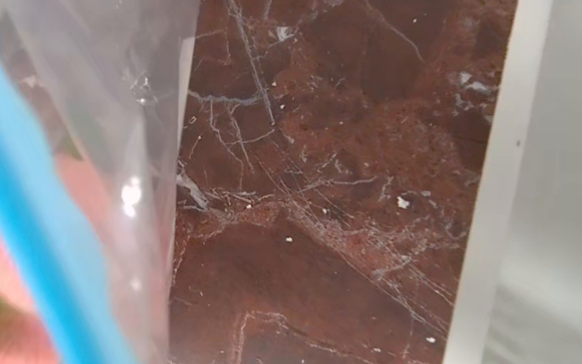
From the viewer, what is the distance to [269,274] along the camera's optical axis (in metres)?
0.30

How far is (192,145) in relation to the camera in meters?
0.32

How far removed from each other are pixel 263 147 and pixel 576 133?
15.9 cm

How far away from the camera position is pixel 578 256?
26.9 cm

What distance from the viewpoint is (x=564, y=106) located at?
28.0cm

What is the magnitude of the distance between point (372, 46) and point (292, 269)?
13.2 centimetres

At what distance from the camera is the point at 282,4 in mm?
327

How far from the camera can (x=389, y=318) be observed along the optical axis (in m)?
0.28

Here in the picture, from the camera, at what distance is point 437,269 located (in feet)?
0.92

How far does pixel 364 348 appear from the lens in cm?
28.1

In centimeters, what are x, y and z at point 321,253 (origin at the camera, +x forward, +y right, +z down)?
(29.4, 1.4, 3.7)

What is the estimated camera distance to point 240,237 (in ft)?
1.00

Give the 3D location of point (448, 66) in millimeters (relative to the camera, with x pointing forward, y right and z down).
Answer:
(298, 83, -61)

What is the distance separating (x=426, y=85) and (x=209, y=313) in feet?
0.58

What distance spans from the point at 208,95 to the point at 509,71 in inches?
7.15

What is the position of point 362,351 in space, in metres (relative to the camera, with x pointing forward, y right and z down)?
(0.280, 0.033, 0.082)
